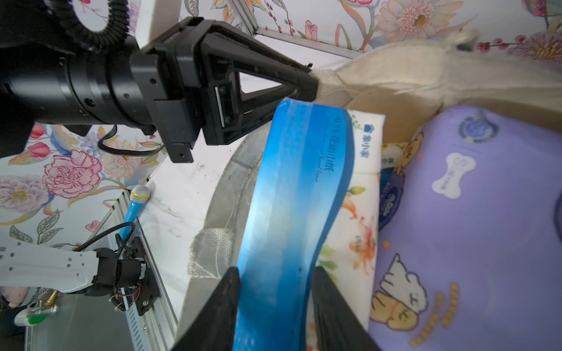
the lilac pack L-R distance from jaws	0.086 m right
